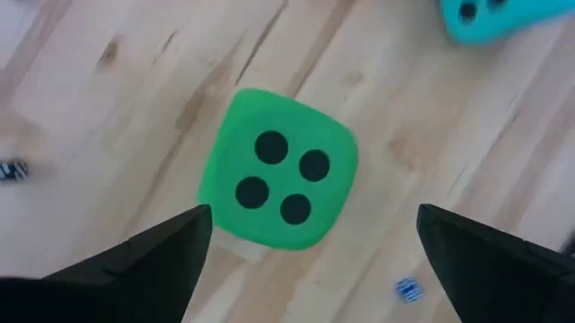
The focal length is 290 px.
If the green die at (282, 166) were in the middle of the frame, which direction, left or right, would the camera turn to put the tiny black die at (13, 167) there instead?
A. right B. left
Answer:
B. left
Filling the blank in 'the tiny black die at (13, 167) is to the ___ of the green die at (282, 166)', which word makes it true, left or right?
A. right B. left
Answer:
B. left
